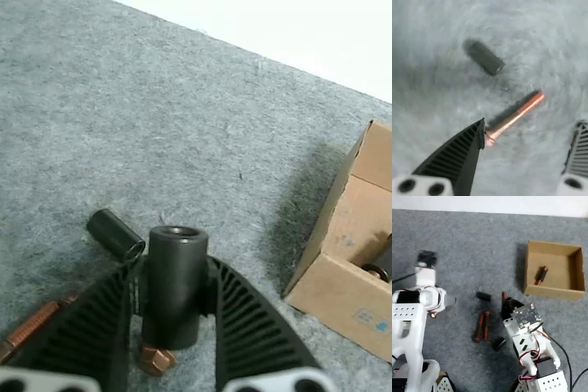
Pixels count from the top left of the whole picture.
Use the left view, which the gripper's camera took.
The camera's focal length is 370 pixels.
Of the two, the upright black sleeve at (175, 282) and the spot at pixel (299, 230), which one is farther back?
The spot at pixel (299, 230).

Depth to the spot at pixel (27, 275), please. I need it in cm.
~19.9 centimeters.

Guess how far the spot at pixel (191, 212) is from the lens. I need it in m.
~0.247 meters.

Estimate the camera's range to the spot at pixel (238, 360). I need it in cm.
~8.5 centimeters.

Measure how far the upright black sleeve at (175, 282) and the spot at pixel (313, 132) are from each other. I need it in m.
~0.262 meters.

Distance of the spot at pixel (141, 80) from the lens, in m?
~0.346 meters.

